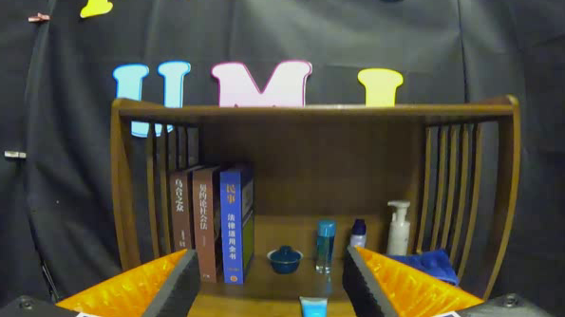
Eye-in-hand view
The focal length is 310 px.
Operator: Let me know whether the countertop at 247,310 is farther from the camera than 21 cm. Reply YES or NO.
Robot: YES
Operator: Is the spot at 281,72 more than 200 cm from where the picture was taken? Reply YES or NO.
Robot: NO
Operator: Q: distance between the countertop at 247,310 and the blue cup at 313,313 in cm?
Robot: Estimated: 11.2 cm.
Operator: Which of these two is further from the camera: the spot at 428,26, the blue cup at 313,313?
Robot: It would be the spot at 428,26.
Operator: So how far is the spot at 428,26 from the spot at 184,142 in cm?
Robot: I get 100.9 cm.
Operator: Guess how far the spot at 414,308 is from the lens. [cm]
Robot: It's about 8.8 cm away.
